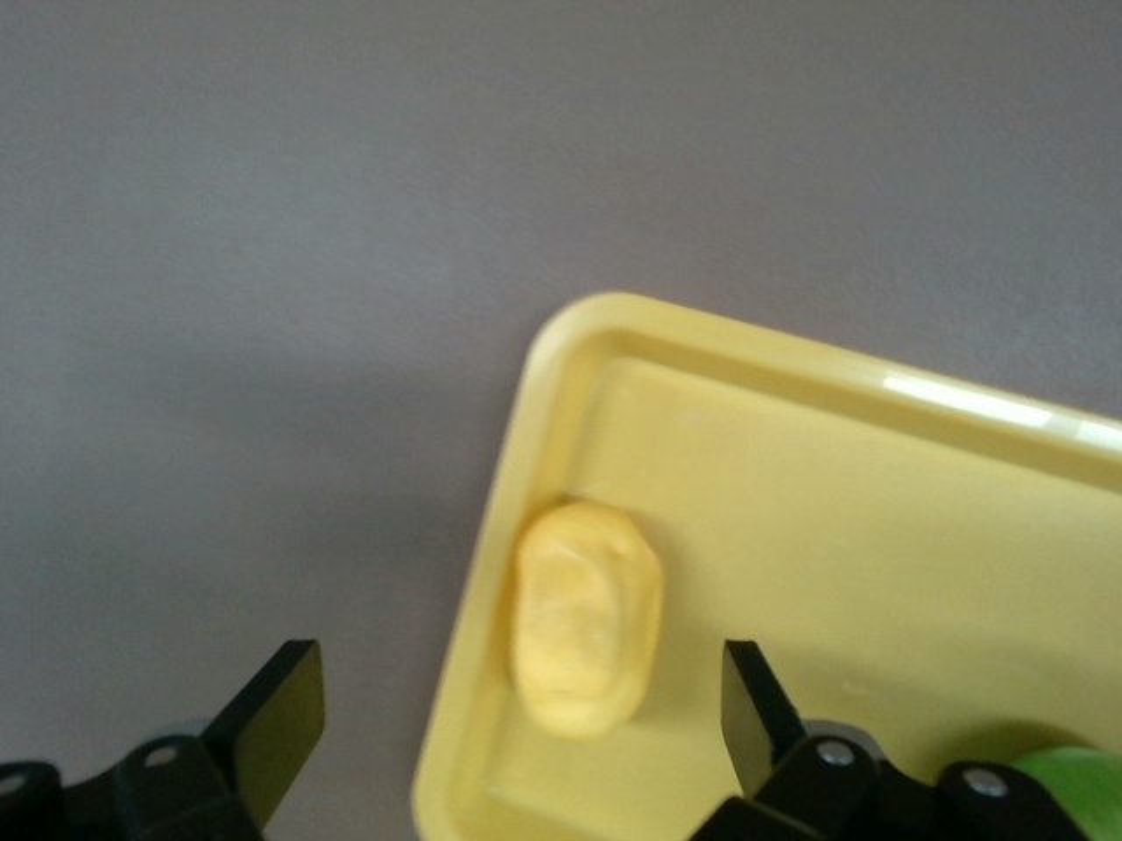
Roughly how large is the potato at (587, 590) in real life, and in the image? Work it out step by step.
True span ≈ 9.8 cm
Edges: (579, 739), (593, 503)
Span in the image = √((593 − 579)² + (739 − 503)²) = 236 px
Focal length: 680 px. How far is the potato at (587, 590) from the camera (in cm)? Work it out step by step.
Distance from the camera = focal length × true span ÷ span in the image = 680 × 9.8 ÷ 236 = 28.2 cm
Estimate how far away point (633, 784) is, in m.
0.311
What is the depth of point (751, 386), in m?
0.283
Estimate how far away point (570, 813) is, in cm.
31.8
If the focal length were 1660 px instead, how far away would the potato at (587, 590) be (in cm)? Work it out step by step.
Distance from the camera = focal length × true span ÷ span in the image = 1660 × 9.8 ÷ 236 = 68.9 cm
